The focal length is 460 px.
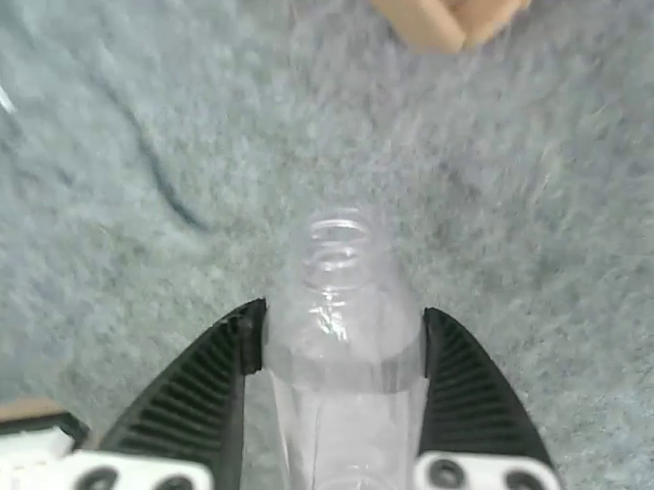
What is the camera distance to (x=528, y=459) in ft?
0.26

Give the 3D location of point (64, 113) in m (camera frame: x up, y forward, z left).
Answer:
(0.054, 0.190, 0.111)

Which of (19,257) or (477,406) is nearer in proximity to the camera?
(477,406)

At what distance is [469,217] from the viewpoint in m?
0.22

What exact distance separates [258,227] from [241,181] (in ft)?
0.07

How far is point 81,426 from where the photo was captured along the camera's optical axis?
0.728ft

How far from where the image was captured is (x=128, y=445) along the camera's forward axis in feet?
0.26

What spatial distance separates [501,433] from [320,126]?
14.5 cm

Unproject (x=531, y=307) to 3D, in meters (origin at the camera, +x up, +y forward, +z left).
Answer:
(-0.032, 0.239, -0.101)

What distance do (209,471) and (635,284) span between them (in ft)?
0.79

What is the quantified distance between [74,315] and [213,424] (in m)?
0.15

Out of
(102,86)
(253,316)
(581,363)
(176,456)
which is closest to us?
(176,456)

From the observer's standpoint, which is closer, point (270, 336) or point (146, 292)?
point (270, 336)

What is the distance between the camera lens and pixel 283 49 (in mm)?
189

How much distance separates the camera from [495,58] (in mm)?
202

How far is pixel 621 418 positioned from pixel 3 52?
1.163ft

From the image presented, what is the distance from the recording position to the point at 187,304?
21.1 cm

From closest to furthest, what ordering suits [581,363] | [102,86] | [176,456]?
[176,456] → [102,86] → [581,363]

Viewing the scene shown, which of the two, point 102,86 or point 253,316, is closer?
point 253,316

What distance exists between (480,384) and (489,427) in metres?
0.01

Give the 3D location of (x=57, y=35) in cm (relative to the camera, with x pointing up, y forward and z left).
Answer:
(8.3, 18.1, 11.0)

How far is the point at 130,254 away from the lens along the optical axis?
8.00 inches

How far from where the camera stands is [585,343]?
9.81 inches
